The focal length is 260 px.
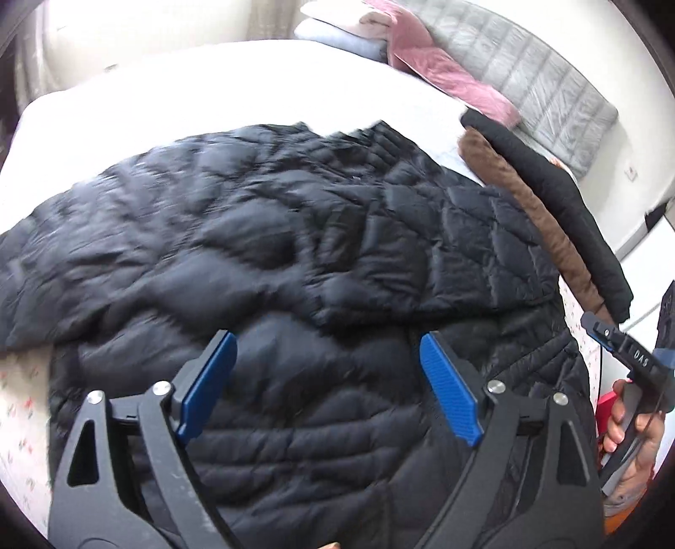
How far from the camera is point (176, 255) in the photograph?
0.17 metres

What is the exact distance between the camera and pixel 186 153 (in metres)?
0.23

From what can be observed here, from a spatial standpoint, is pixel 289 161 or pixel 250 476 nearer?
pixel 250 476

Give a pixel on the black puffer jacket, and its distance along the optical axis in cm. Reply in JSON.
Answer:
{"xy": [295, 253], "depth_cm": 19.1}

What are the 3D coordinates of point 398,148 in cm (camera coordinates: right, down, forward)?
(10.2, -17.7, 33.4)

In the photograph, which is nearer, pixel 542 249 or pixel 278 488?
pixel 278 488

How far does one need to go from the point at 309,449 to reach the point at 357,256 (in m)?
0.14

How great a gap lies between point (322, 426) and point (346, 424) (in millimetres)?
16

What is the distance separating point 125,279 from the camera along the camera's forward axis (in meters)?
0.15

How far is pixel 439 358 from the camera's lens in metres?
0.10

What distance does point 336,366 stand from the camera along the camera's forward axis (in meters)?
0.16

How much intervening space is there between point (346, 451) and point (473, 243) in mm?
243

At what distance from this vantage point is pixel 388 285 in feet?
0.63

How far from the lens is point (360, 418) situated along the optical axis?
0.485ft

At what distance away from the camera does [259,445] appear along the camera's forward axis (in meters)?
0.12

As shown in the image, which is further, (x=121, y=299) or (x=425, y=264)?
(x=425, y=264)

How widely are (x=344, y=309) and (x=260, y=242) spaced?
78 mm

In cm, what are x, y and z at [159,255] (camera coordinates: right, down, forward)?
(-12.7, -1.2, 16.7)
